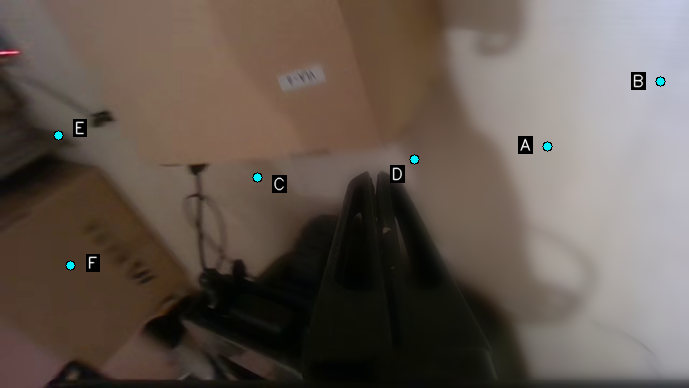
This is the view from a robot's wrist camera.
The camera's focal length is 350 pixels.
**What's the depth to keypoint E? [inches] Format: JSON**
{"value_in": 34.2}

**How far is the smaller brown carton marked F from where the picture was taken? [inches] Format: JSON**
{"value_in": 33.1}

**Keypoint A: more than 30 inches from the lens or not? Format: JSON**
{"value": false}

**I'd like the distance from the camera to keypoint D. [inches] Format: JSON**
{"value_in": 16.3}

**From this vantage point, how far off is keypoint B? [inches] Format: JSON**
{"value_in": 10.2}

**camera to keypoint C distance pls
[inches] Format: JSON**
{"value_in": 23.4}

